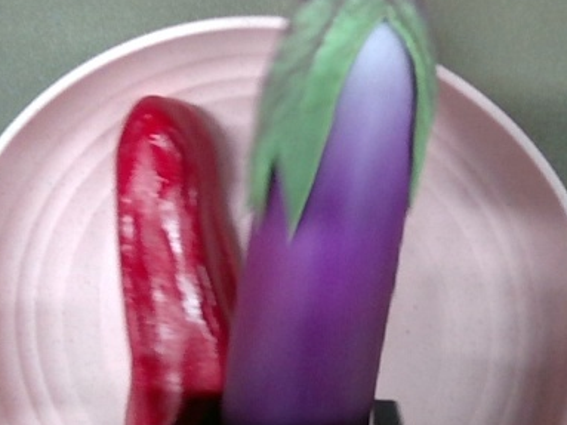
the purple eggplant at pixel (321,274) depth from viewpoint (millimeters): 117
the pink plate at pixel (499,320) z distance from camera (millimeters): 172
direct distance the purple eggplant at pixel (321,274)–the pink plate at pixel (499,320) (millimeters): 84
measured depth of the red chili pepper at pixel (166,305) (millimeters): 157
farther of the spot at (387,206) and the spot at (125,274): spot at (125,274)
